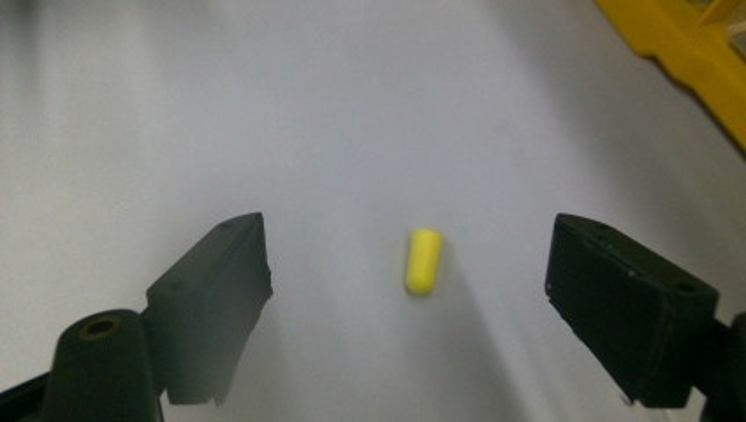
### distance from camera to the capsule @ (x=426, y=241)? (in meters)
0.149 m

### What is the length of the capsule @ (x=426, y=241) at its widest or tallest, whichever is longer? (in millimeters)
25 mm

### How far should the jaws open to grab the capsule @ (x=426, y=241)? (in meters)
0.011 m

